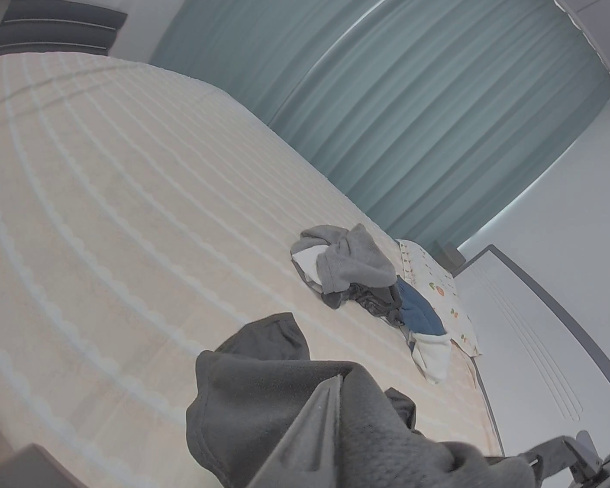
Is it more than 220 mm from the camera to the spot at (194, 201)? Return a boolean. True
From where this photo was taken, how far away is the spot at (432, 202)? I'd estimate 1461 mm.
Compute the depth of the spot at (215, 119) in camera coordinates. It's 823 mm away.
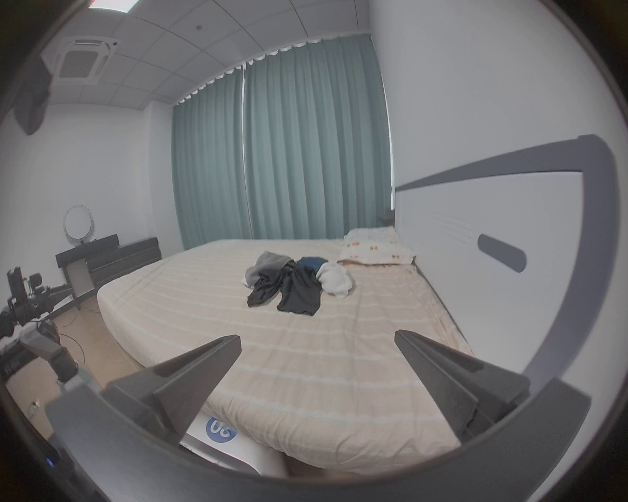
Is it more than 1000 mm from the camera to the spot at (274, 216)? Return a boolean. True
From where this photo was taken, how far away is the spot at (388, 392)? I'd estimate 260 mm.
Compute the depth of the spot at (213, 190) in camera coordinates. It's 2133 mm away.
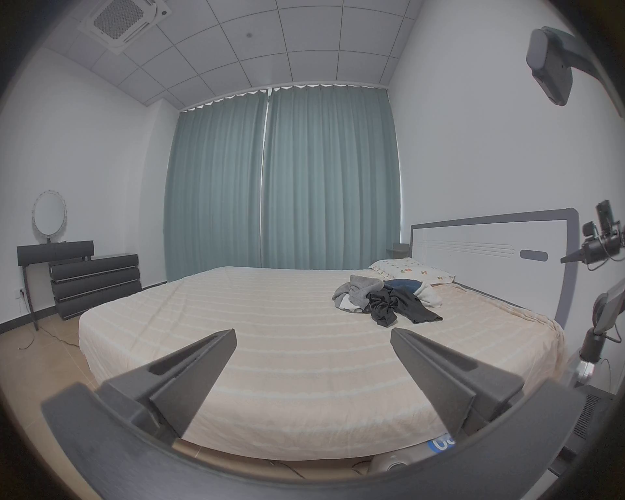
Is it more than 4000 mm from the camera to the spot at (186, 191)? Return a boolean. False
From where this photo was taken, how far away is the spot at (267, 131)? I'd estimate 1875 mm.
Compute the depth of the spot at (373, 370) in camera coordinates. It's 345 mm away.
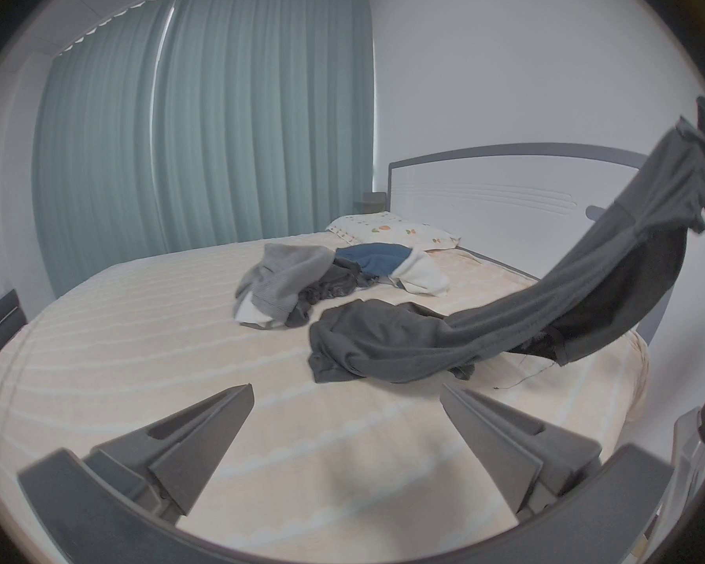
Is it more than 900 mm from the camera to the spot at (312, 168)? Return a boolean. True
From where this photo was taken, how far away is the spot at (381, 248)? I'd estimate 526 mm.
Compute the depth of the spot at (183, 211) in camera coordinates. It's 1172 mm away.
